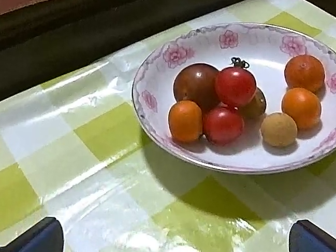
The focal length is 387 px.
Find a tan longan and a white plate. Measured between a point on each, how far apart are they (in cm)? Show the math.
Tan longan: pixel (279, 129), depth ≈ 27.1 cm
White plate: pixel (263, 57), depth ≈ 35.2 cm
Offset across the image ≈ 6.9 cm
Depth offset = 35.2 - 27.1 = 8.1 cm
Total distance = sqrt(offset across the image^2 + depth offset^2) = sqrt(6.9^2 + 8.1^2) = 10.6 cm
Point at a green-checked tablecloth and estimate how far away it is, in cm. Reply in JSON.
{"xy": [80, 168], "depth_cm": 29.1}
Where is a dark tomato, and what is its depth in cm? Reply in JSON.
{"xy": [193, 83], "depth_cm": 28.9}
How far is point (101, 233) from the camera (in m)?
0.249
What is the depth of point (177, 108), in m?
0.274
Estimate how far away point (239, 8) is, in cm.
42.5
